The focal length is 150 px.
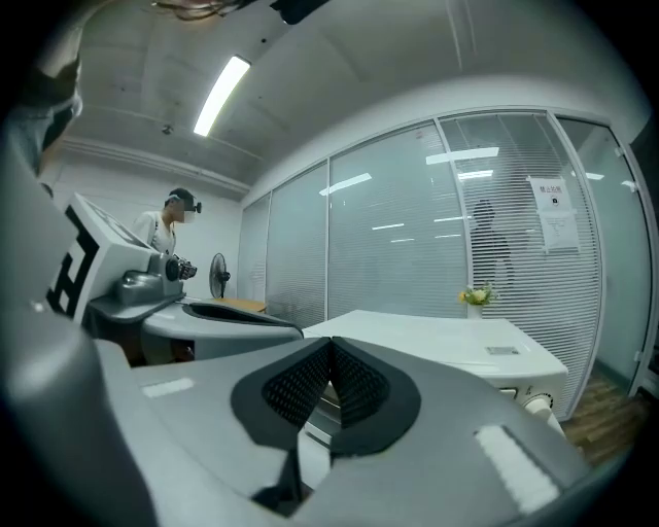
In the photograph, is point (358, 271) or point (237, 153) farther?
point (237, 153)

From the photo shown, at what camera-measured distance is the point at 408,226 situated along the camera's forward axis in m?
1.009

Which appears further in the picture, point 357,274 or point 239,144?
point 239,144

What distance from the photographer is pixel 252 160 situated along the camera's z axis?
2.614m

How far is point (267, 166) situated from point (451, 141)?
2.735m

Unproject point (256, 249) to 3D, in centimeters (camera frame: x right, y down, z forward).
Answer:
(-118.1, -19.0, 234.9)

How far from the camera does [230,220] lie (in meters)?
2.824

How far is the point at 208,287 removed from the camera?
7.827ft

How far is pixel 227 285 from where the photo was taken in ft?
8.643

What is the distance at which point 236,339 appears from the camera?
0.069m

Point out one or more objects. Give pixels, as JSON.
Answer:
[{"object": "knob", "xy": [536, 405]}]

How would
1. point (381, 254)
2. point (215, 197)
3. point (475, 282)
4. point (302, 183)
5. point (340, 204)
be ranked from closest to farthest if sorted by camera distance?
point (475, 282), point (381, 254), point (340, 204), point (302, 183), point (215, 197)

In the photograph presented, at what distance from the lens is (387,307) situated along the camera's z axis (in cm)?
106.4

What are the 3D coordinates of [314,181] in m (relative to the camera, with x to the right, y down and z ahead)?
(-0.184, -0.909, 1.651)

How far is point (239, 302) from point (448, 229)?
2.324 metres

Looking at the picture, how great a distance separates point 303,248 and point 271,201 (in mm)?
1129

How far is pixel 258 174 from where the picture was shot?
261.5 centimetres

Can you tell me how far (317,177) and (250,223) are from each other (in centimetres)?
166.5
